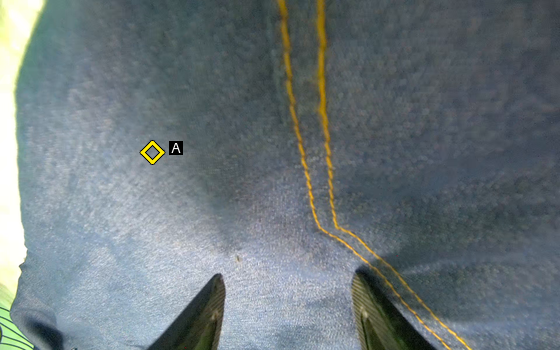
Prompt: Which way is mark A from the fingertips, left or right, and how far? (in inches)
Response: 2.4 inches left

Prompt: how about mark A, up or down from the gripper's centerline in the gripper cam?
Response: up

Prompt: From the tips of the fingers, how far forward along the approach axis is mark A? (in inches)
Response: approximately 0.9 inches

